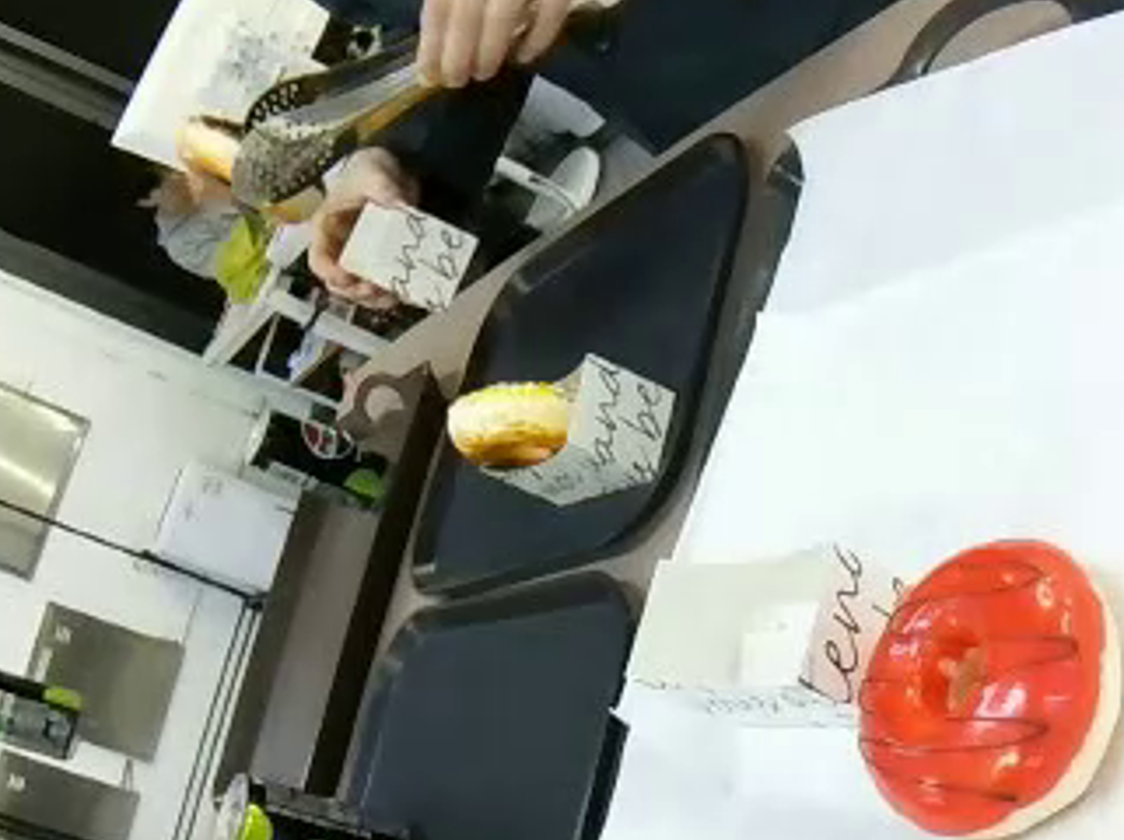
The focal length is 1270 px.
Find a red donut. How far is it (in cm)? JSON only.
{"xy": [996, 673], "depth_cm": 36.2}
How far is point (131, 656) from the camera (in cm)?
410.6
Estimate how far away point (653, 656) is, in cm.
49.4
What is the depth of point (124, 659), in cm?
409.8
